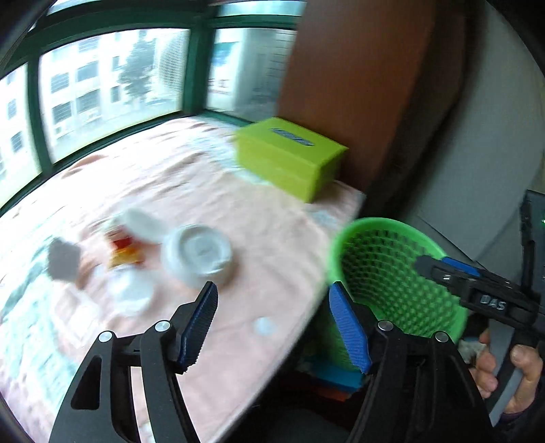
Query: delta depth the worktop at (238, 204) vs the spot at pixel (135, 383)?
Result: 23.0 cm
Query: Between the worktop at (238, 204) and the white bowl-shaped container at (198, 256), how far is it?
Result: 15.6 cm
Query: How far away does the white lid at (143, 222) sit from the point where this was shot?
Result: 26.4 cm
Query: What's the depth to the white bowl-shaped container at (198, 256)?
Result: 24.4 cm
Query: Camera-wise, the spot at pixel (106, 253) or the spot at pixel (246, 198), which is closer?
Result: the spot at pixel (106, 253)
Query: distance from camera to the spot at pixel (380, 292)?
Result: 44.8 cm
